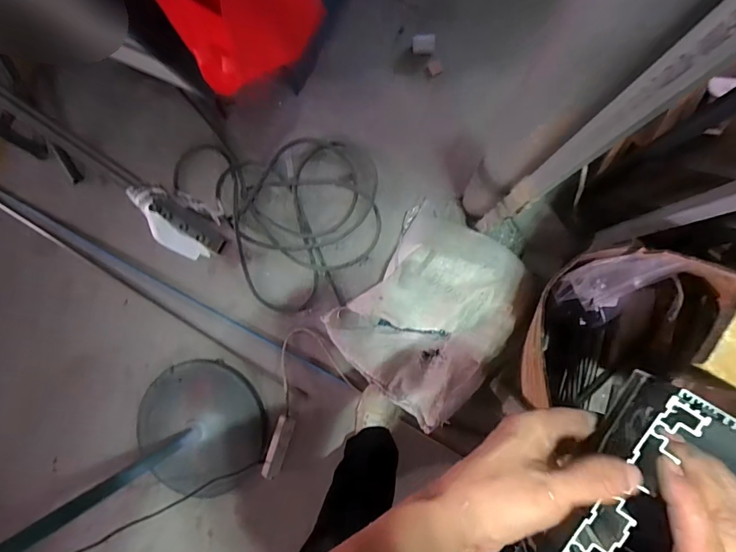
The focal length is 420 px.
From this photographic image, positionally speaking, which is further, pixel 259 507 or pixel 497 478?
pixel 259 507

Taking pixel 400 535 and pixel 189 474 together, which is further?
pixel 189 474

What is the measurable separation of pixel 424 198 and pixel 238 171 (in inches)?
23.56

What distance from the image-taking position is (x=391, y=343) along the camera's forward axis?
1053 millimetres

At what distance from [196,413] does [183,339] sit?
13.69 inches

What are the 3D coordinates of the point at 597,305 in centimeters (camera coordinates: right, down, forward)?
(43.7, 5.6, 79.1)

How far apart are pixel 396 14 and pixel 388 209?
0.565 m

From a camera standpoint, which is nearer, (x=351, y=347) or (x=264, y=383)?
(x=351, y=347)

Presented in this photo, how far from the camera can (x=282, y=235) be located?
1318 mm

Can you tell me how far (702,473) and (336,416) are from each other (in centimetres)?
115.7

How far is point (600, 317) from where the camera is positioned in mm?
809

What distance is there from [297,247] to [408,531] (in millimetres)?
1107

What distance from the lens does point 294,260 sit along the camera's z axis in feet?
4.327

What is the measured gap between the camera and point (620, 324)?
846 millimetres

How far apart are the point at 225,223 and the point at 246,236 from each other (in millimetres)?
73

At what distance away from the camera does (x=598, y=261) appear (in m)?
0.780

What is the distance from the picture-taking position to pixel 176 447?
4.113 ft

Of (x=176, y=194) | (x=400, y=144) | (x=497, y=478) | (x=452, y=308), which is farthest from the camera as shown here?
(x=400, y=144)

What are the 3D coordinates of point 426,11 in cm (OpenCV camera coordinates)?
(17.4, -78.2, 123.0)

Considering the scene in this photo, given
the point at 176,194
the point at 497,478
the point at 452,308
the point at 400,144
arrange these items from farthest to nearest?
the point at 400,144
the point at 452,308
the point at 176,194
the point at 497,478

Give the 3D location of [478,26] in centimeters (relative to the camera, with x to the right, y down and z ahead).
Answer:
(31.8, -72.0, 119.9)

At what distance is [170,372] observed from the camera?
1367 mm

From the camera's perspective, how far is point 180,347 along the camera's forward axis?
1.542 metres
